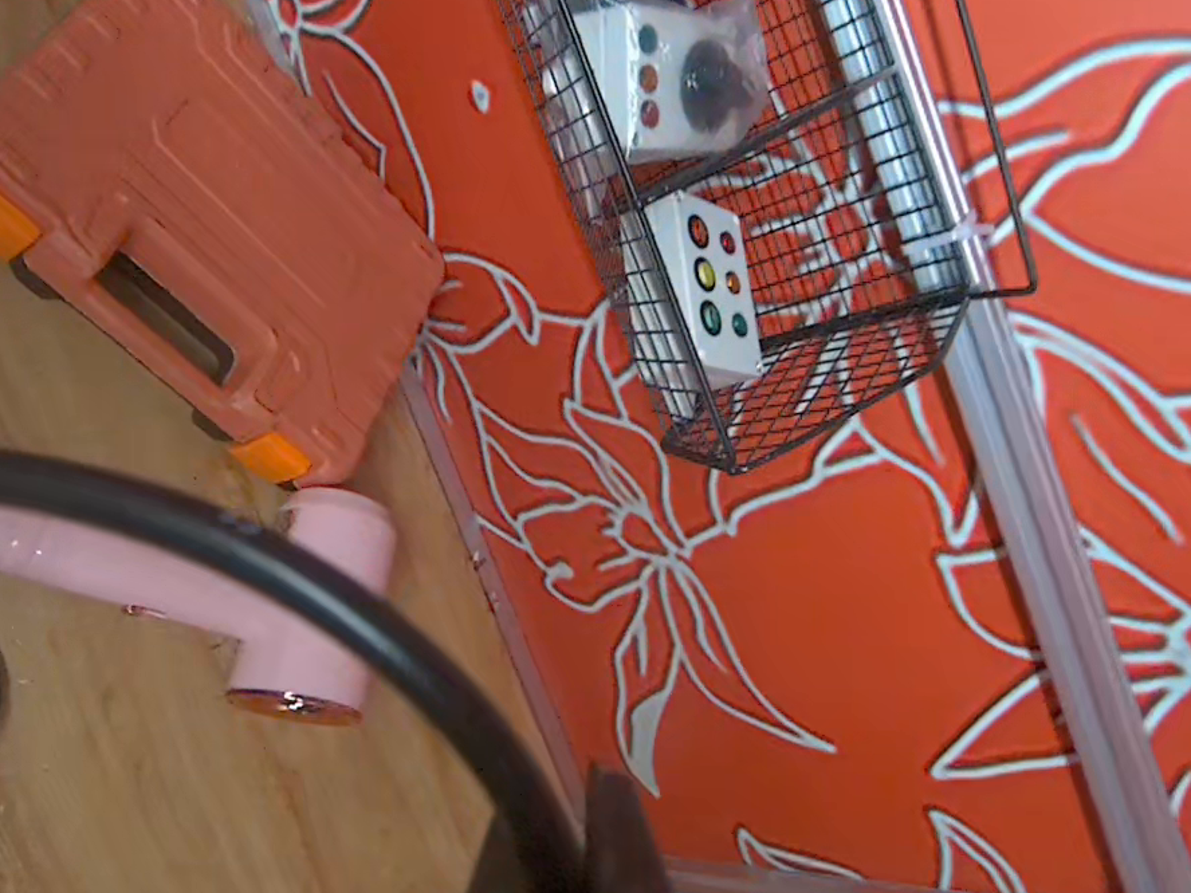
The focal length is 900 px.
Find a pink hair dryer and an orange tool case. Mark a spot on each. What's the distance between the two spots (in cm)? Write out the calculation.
Pink hair dryer: pixel (295, 677), depth ≈ 47.6 cm
Orange tool case: pixel (144, 169), depth ≈ 48.5 cm
Difference in the image plane ≈ 26.5 cm
Depth difference = 48.5 − 47.6 = 0.9 cm
Distance = √(difference in the image plane² + depth difference²) = √(26.5² + 0.9²) = 26.5 cm
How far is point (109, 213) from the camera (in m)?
0.464
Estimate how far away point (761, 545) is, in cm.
60.3
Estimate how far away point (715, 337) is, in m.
0.532
